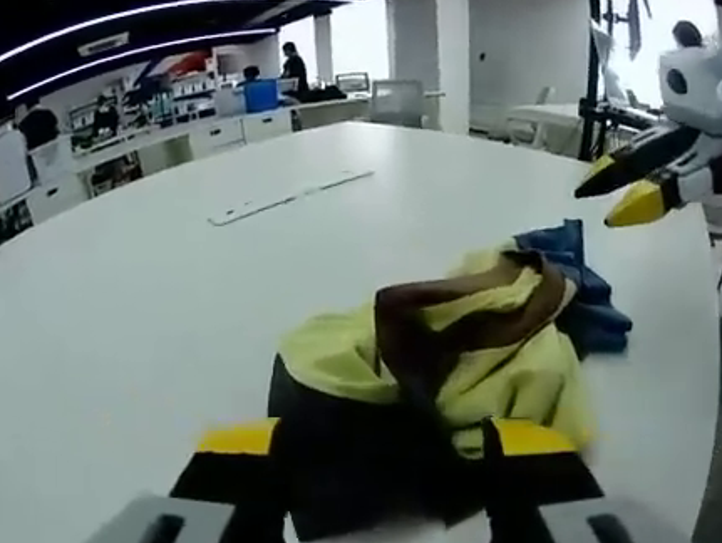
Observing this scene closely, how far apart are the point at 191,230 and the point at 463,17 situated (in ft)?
15.224

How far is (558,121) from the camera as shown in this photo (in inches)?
72.97

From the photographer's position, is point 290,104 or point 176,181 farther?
point 290,104

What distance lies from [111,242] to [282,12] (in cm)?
693.5

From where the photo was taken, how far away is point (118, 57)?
4236 millimetres

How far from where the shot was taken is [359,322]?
0.734ft

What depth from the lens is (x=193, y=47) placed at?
5.077 meters

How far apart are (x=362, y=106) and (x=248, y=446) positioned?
3.144 meters

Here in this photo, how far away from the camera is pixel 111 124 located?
428.3 cm

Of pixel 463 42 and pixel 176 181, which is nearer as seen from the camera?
pixel 176 181

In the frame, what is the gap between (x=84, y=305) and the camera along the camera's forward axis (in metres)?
0.322

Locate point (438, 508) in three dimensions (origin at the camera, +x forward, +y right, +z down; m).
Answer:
(0.140, 0.036, 0.115)

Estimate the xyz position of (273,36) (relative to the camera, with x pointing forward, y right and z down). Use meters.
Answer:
(5.760, -1.801, -4.671)

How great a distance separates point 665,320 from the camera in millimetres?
226

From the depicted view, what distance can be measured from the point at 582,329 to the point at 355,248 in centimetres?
23.8

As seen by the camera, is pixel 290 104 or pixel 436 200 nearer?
pixel 436 200

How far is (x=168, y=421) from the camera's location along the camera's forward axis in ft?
0.639

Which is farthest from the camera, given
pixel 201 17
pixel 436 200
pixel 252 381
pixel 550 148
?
pixel 201 17

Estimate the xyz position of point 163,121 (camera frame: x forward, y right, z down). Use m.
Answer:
(4.797, -3.292, -2.460)

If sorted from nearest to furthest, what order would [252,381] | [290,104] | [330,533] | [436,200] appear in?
[330,533], [252,381], [436,200], [290,104]

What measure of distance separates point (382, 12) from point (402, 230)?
5.629 meters

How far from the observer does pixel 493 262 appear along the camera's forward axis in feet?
0.730

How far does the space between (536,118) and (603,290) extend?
224.4cm
